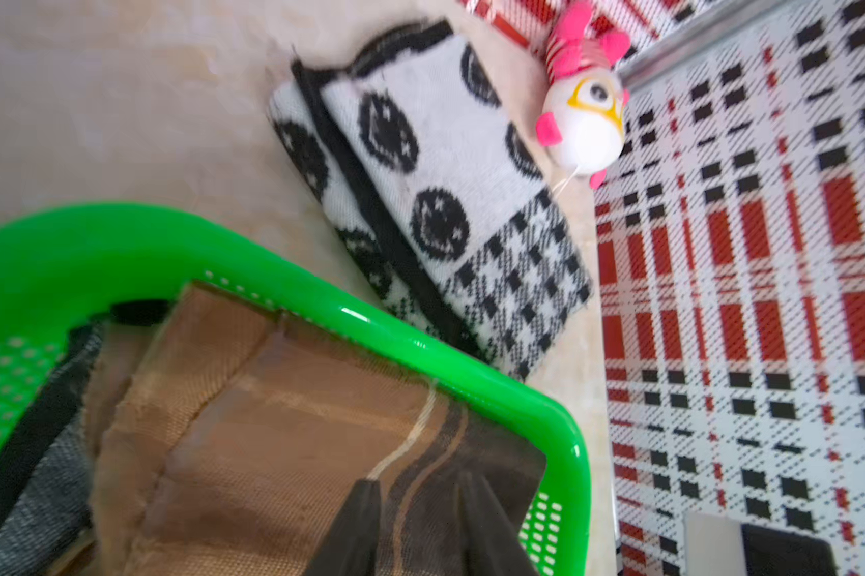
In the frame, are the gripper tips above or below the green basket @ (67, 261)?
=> The gripper tips appear below the green basket @ (67, 261) in the frame.
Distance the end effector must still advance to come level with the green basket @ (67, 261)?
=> 6.2 centimeters from the fingertips.
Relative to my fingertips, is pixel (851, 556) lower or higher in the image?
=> Pixel (851, 556) is lower in the image.
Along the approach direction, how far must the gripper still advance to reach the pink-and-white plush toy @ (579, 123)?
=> 38.9 centimeters from the fingertips.
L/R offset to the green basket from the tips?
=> Around 13.5 centimeters to the left.
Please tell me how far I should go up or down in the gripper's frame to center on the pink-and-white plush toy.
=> That's 8.1 centimeters up, gripper frame.
